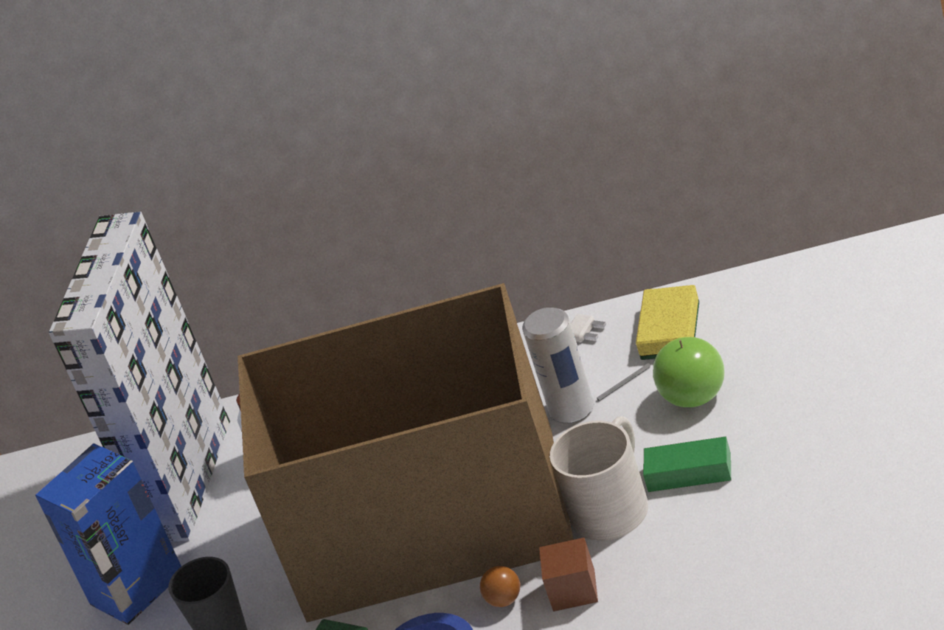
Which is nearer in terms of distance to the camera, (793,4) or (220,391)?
(793,4)

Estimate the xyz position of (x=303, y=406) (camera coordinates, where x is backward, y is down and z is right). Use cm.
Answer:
(-282.6, 10.1, -18.6)

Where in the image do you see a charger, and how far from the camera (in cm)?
[585, 327], 299.6 cm

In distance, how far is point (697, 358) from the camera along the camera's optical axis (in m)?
2.82

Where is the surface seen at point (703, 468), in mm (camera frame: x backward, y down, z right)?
(-2746, 165, 248)

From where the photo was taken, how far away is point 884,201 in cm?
337.3

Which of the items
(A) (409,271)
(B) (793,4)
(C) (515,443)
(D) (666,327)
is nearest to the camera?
(C) (515,443)

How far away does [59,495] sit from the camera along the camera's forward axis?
9.012 ft

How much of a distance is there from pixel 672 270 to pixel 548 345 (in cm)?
63.3

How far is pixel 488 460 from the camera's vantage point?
2.64 m

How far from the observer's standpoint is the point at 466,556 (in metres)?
2.72

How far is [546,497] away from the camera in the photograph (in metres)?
2.68

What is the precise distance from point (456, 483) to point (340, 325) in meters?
0.80

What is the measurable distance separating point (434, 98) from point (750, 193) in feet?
1.46

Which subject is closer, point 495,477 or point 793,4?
point 495,477

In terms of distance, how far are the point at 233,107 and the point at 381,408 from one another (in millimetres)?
547

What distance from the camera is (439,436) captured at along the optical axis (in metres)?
2.62

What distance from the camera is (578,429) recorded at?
9.002 feet
